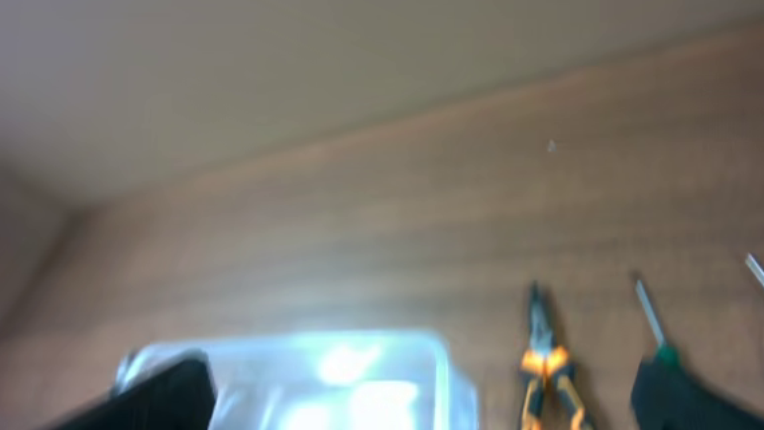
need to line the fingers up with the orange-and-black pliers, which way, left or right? Right
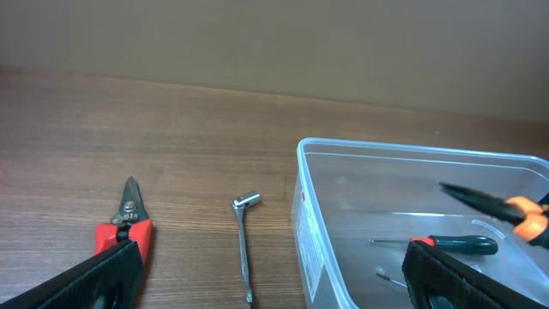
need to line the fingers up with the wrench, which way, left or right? Left
